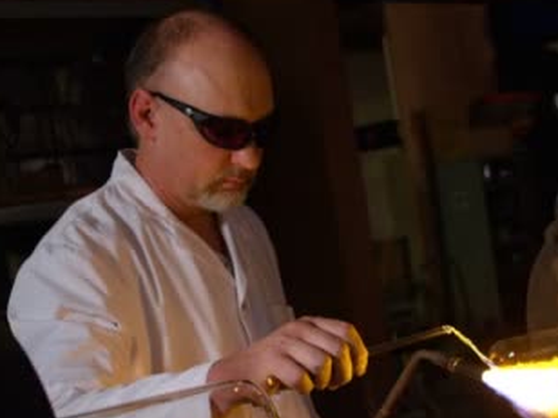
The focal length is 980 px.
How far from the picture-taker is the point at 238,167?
4.83 ft

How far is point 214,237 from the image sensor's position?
5.45ft

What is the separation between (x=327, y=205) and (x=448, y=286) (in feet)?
4.31

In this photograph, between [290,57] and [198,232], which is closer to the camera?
[198,232]

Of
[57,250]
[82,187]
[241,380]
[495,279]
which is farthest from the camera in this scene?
[495,279]

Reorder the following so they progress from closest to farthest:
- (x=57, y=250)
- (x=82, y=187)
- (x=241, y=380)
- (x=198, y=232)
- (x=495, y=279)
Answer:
(x=241, y=380), (x=57, y=250), (x=198, y=232), (x=82, y=187), (x=495, y=279)

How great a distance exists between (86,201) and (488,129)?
2596 mm

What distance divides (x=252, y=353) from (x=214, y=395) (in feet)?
0.21

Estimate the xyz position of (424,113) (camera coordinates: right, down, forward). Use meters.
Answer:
(0.57, -0.38, 3.84)

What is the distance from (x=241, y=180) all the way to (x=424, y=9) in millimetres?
2806

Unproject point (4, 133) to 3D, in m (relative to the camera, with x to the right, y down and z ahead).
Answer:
(-0.64, -0.18, 2.33)

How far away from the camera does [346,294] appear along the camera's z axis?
2372mm

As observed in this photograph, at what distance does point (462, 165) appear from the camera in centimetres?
346

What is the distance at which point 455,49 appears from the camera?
417cm

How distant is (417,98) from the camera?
3906 mm

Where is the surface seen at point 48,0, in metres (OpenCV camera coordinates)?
(-0.52, -0.47, 2.23)

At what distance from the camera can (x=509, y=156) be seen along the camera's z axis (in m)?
3.51

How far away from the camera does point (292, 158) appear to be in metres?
2.47

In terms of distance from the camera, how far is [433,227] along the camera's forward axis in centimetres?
357

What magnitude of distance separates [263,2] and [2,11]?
627 millimetres

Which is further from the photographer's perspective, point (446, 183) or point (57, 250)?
point (446, 183)

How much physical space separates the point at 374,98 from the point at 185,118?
15.7 feet

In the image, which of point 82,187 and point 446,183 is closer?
point 82,187
